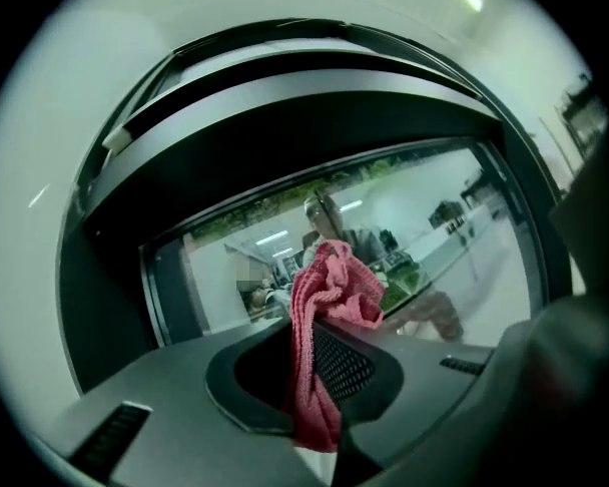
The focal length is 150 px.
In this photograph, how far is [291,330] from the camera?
93 millimetres

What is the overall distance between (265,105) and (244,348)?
0.486 feet

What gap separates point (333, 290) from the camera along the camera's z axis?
10.0 cm

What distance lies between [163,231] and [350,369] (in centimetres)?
21.9

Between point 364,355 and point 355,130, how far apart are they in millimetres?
186

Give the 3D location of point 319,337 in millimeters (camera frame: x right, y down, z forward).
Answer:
(10, 61, 89)

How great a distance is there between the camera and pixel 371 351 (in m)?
0.056

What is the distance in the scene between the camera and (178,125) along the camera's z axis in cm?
7.1

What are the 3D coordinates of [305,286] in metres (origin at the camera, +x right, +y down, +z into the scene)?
(0.000, 0.029, 0.100)

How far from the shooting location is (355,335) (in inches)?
2.84

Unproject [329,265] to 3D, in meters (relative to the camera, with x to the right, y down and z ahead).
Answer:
(0.017, 0.015, 0.103)

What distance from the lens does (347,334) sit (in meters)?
0.074

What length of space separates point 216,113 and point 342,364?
17.3cm

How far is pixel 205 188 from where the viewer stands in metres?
0.125

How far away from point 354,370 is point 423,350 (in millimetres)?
34

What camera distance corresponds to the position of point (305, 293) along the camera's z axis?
0.099 m

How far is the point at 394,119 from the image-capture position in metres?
0.130
